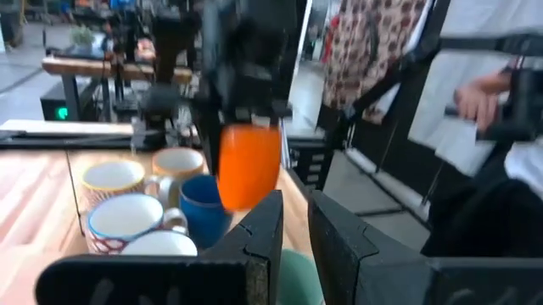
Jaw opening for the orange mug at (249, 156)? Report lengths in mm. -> Approx. 74 millimetres
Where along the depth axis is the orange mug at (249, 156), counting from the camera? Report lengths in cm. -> Approx. 32.8 centimetres
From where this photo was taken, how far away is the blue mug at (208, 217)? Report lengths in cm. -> Approx. 39.7 centimetres
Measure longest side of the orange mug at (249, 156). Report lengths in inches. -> Approx. 4.1 inches
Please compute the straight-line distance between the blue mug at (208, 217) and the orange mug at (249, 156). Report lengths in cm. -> Approx. 13.0 centimetres
